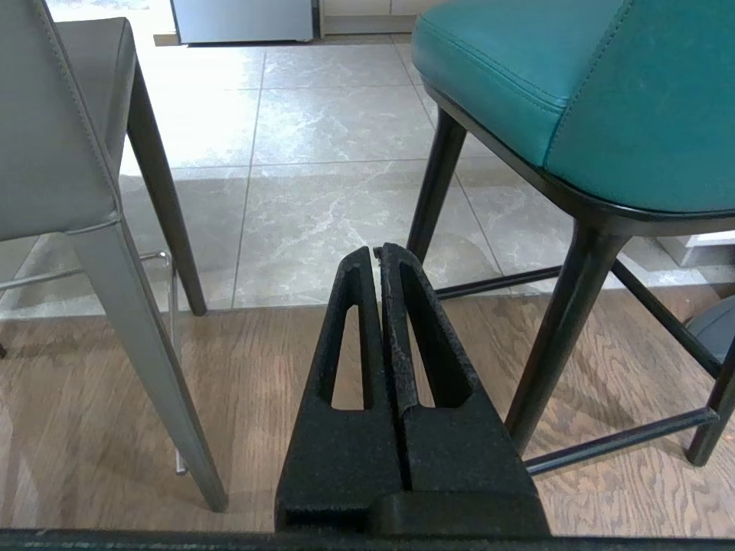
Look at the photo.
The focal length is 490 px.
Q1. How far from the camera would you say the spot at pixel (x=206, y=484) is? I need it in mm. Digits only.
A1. 646

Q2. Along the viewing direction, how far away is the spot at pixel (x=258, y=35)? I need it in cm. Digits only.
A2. 215.5

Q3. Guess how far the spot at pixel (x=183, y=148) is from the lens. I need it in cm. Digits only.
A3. 148.5

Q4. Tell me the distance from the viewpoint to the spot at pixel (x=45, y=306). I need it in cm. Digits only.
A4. 98.8

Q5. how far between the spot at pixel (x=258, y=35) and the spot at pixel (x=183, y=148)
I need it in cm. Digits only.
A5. 95.3

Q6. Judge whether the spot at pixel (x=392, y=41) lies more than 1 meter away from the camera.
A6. yep

